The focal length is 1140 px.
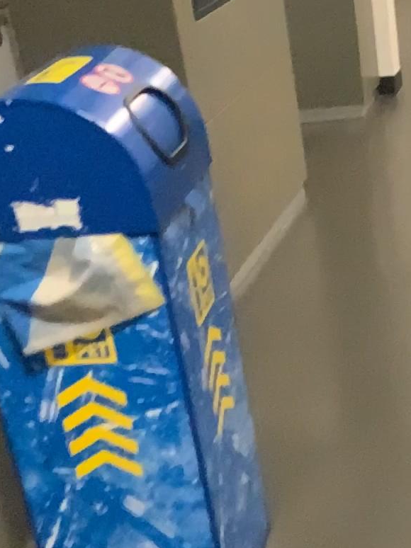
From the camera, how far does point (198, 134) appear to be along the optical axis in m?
2.05

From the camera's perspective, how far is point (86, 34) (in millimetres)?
3456

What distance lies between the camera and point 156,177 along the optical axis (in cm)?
194

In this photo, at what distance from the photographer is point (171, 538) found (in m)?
2.13

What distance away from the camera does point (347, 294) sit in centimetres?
353

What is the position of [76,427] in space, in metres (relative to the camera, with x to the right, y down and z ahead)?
(-0.23, 0.28, 2.09)

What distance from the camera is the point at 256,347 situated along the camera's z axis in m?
3.28

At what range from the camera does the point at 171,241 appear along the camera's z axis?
196cm

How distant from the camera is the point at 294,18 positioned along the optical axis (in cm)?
506

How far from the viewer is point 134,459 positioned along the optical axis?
6.83 ft
